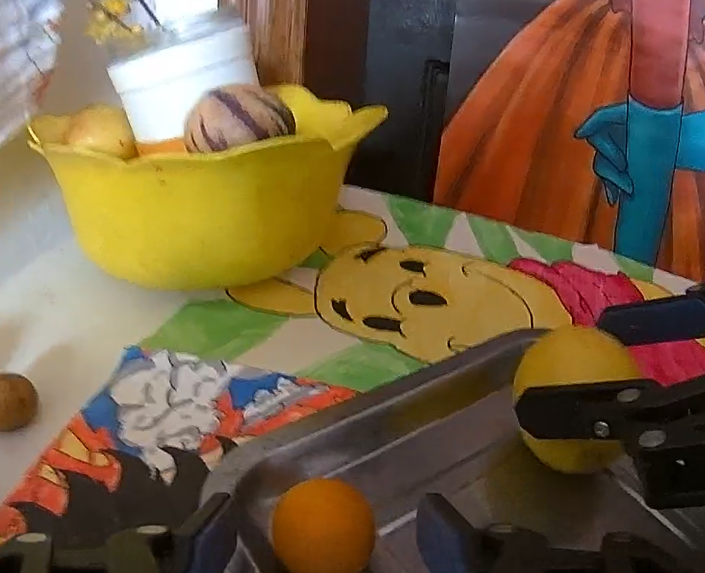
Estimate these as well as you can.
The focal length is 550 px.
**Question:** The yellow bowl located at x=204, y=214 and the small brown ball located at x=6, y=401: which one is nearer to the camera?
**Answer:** The small brown ball

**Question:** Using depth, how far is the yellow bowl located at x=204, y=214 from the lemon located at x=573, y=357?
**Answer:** 183 millimeters

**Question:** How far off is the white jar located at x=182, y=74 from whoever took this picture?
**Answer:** 260 millimeters

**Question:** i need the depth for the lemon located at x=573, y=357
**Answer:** 188 millimeters

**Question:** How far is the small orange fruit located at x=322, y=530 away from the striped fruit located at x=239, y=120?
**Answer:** 179 millimeters

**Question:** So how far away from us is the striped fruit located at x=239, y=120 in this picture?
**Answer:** 241 millimeters

